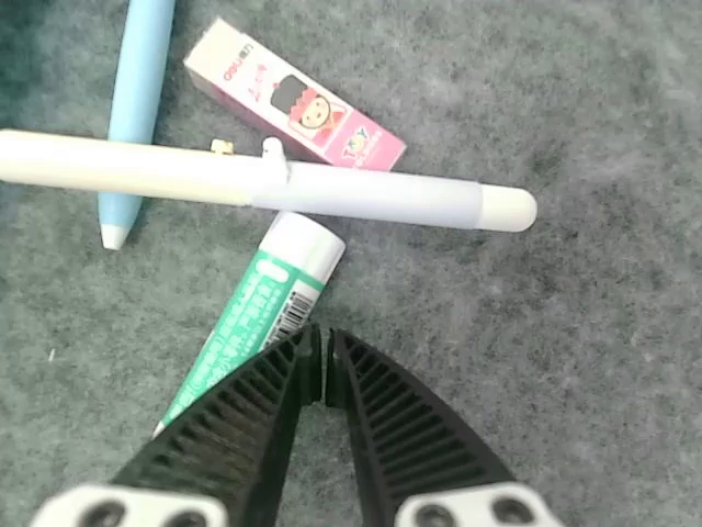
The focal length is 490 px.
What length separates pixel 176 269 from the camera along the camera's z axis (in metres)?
0.133

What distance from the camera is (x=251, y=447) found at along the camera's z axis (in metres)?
0.087

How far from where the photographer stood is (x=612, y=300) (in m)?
0.148

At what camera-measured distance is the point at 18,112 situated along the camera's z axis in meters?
0.132

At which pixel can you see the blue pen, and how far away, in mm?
(136, 99), 125 mm

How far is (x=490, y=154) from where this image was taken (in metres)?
0.148

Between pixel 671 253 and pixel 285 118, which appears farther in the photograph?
pixel 671 253

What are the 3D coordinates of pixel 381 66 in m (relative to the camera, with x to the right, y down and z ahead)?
(0.006, -0.058, 0.146)

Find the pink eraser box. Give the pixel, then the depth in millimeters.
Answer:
[291,111], 127 millimeters

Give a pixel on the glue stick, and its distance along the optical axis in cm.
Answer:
(258, 320), 11.6 cm

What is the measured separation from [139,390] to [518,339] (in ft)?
0.343

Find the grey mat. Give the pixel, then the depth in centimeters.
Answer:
[592,361], 14.5 centimeters

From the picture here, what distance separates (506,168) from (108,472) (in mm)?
137

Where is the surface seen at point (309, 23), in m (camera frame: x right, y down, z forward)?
(-0.015, -0.070, 0.145)

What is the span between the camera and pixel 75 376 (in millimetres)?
128

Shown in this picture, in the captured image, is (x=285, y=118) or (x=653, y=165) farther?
(x=653, y=165)

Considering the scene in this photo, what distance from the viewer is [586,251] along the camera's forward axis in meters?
0.148

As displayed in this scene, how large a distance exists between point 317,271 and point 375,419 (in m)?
0.041

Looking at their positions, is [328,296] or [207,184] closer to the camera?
[207,184]

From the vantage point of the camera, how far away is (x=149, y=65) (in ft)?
0.418

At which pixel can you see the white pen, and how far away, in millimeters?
(263, 186), 113 millimeters

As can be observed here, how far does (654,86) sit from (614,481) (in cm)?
12.1
